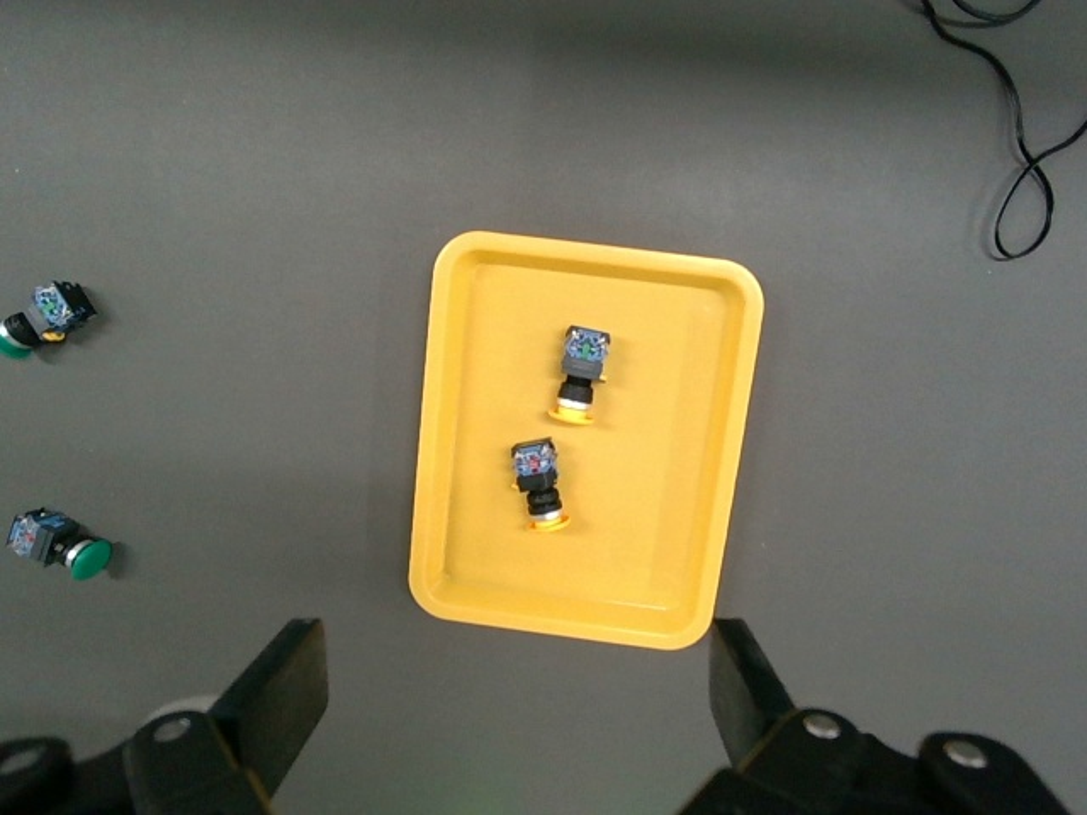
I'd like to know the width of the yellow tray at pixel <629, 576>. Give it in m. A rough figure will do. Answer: Maybe 0.26 m.
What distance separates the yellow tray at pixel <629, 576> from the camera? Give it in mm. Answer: The camera is 590 mm from the yellow tray at pixel <629, 576>.
